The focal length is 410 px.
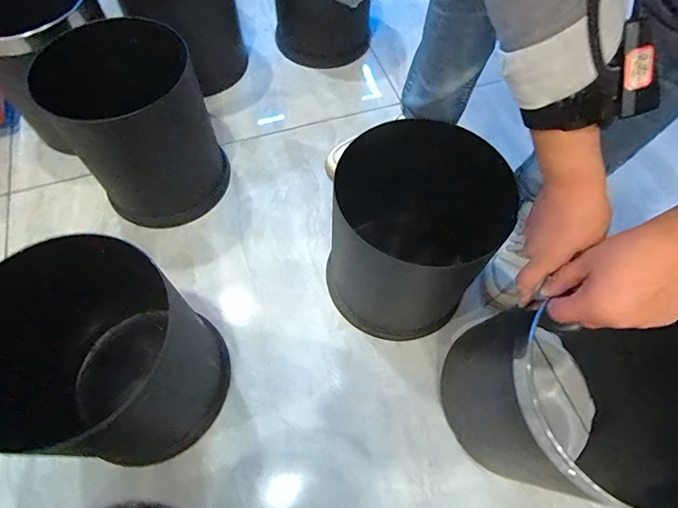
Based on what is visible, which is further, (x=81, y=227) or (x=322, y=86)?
(x=322, y=86)

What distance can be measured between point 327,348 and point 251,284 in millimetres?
169

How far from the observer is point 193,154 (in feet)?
2.384

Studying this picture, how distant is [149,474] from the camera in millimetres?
543

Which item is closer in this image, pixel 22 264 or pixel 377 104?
pixel 22 264

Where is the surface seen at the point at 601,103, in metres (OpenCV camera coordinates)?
(0.206, -0.119, 0.325)

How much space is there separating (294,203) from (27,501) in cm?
58.2

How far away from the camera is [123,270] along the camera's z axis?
0.589m

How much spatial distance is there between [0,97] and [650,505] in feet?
3.949

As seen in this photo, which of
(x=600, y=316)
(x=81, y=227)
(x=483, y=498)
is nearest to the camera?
(x=600, y=316)

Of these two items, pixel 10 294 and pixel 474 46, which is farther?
pixel 474 46

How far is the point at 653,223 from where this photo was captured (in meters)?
0.313

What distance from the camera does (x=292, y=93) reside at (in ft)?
2.944

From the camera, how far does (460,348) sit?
61.6 cm

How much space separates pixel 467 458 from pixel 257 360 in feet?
1.091

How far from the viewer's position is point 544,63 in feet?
0.931

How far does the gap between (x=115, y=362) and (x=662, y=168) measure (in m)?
1.088

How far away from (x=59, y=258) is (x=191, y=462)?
0.320m

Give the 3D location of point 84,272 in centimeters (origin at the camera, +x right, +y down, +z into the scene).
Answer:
(-33.6, 2.4, 53.1)

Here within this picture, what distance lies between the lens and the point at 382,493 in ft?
1.797

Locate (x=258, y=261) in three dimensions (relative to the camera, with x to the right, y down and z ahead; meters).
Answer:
(-0.141, 0.013, 0.707)

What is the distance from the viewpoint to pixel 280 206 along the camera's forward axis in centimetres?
76.0

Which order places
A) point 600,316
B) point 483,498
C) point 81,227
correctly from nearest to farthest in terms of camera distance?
1. point 600,316
2. point 483,498
3. point 81,227
